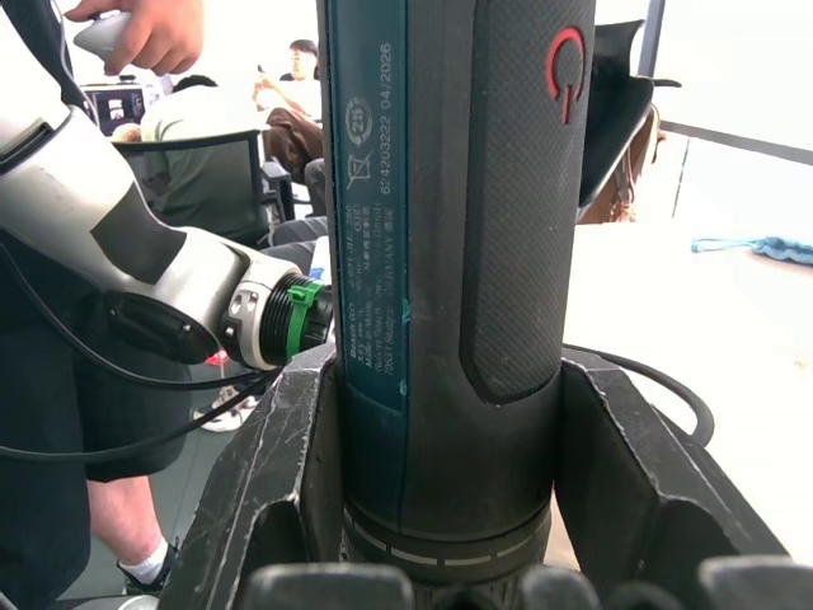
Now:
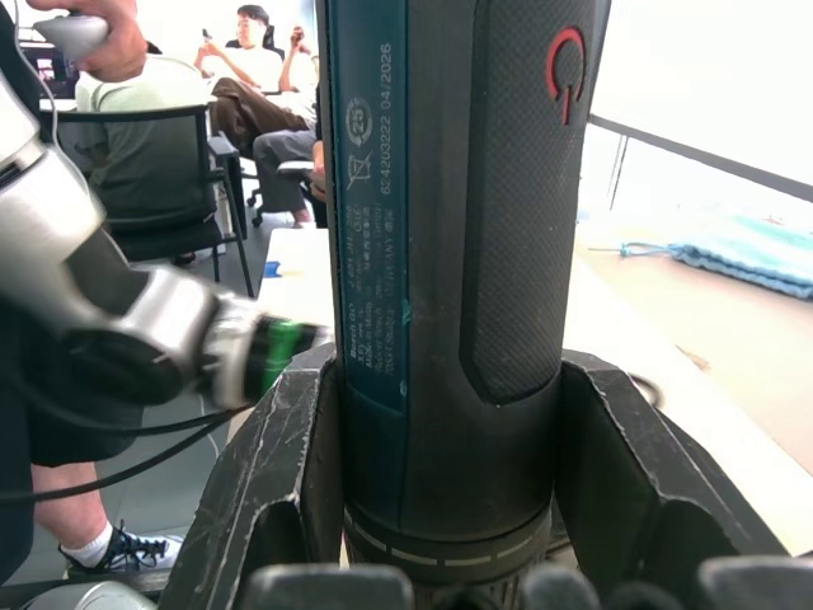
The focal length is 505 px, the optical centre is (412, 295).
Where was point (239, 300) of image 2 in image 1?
moved
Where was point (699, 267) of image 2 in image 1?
[786, 260]
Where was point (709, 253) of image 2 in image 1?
[797, 244]
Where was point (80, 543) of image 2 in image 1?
[137, 559]
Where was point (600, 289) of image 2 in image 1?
[672, 285]
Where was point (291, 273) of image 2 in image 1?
hidden
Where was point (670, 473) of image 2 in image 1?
on the gripper
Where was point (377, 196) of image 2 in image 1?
on the gripper
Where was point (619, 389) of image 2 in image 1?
on the gripper
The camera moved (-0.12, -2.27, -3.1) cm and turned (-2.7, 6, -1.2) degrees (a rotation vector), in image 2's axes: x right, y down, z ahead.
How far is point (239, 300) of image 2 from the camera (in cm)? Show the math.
In image 1: it moved, so can't triangulate
Depth ≈ 31.0 cm
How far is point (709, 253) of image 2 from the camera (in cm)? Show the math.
In image 1: (797, 244)
Lens distortion: small
Corrected for the turn = (797, 244) rotated by (2.7, -6, 1.2) degrees = (722, 231)
Parallax in y = 231 − 253 = -22 px
Pixels from centre = 231 − 295 = -64 px
Depth = (focal length × move down − pixels from centre × move ahead) / parallax = (505 × (-2.27) − (-64) × (-3.1)) / (-22) = (-1146.35 − 198.4) / (-22) = -1344.75 / (-22) = 61.1 cm
